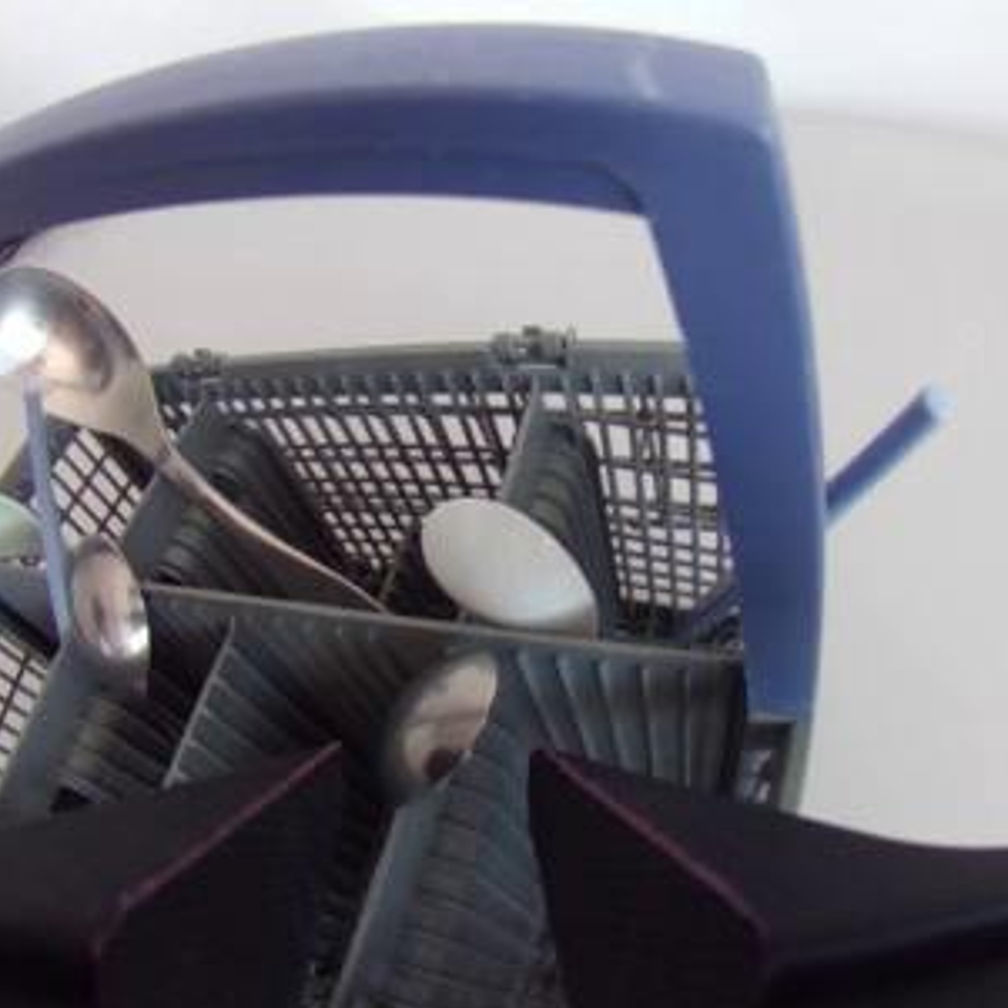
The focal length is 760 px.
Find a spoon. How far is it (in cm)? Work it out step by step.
Position in the image: (500, 564)
Opposite edges: (442, 506), (570, 634)
Apparent span = √((570 − 442)² + (634 − 506)²) = 181 px
Real span ≈ 3.0 cm
Depth = focal length × real span ÷ apparent span = 760 × 3.0 ÷ 181 = 12.6 cm
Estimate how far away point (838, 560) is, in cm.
24.2
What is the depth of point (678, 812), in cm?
6.7
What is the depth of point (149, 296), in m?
0.521
